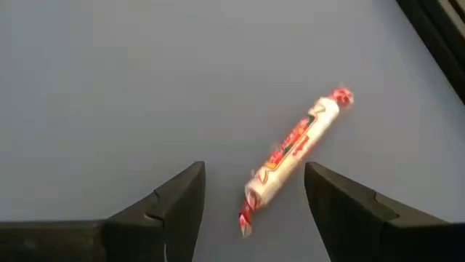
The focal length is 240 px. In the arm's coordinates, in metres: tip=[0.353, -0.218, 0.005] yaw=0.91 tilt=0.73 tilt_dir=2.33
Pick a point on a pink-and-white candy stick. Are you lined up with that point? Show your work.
Pink-and-white candy stick: pixel (264, 185)
Spot straight below the gripper: (256, 172)
Offset right in the picture ≈ 0.002 m
Offset up in the picture ≈ -0.006 m
Picture right, in the arm's axes = (cos(yaw), sin(yaw)) = (cos(0.91), sin(0.91)) = (0.614, 0.790)
Picture up, in the arm's axes = (-sin(yaw), cos(yaw)) = (-0.790, 0.614)
Move = offset right × picture right + offset up × picture up = 0.002 × (0.614, 0.790) + (-0.006) × (-0.790, 0.614) = (0.006, -0.002) m
Target = tip + move = (0.353, -0.218) + (0.006, -0.002) = (0.359, -0.220) m
Distance to move = √(0.006² + (-0.002)²) = 0.006 m
Lined up (within 0.02 m)? 0.006 < 0.02, so yes
